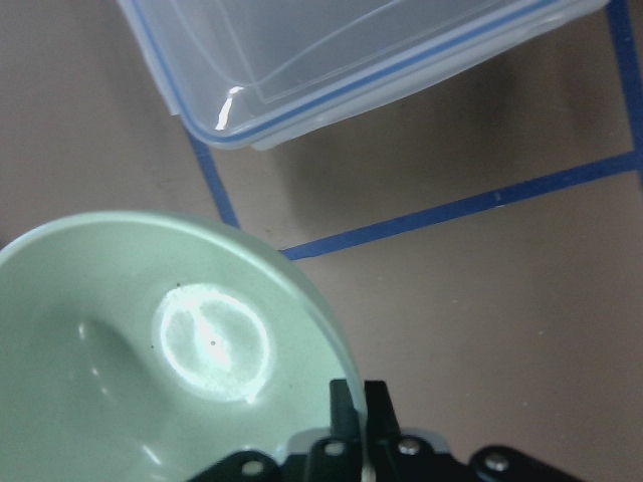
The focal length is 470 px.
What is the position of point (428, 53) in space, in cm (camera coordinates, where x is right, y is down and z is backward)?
(4.1, -7.3, -18.3)

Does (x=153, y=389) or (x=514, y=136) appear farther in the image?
(x=514, y=136)

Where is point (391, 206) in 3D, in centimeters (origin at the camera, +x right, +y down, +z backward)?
(4.1, -2.1, -28.0)

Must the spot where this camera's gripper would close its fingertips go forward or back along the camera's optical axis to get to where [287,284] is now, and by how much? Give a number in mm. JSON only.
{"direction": "back", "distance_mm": 29}

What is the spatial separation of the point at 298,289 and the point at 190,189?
19.0cm

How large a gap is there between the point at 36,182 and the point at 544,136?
0.321 meters

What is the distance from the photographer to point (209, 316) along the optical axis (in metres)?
0.184

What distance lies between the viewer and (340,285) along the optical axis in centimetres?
29.9

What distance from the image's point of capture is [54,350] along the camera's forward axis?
174 millimetres

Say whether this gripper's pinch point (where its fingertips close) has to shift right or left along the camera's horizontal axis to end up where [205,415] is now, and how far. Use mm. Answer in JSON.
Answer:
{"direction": "left", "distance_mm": 60}

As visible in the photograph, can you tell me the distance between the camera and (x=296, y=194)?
0.288 metres

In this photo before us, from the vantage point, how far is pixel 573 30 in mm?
239

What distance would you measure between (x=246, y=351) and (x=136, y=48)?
0.202m

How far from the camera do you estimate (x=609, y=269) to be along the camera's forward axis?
10.52 inches

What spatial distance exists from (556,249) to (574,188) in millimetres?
36

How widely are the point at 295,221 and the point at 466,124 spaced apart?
115mm

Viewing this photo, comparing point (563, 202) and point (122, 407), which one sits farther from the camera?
point (563, 202)

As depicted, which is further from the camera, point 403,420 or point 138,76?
point 403,420

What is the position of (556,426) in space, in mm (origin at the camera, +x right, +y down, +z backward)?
(150, 119, -300)

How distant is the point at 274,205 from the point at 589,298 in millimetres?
195

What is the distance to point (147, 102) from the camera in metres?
0.287

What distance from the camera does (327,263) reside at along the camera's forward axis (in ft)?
0.975

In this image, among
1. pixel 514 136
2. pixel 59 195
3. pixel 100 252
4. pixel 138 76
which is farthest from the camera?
pixel 59 195

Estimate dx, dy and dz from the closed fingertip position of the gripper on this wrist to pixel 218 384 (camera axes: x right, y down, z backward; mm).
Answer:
(-55, 1, -31)

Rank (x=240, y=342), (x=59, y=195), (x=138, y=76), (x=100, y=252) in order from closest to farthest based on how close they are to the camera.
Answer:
(x=100, y=252) < (x=240, y=342) < (x=138, y=76) < (x=59, y=195)

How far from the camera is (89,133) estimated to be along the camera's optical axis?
0.299m

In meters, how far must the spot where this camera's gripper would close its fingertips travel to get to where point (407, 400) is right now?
0.167
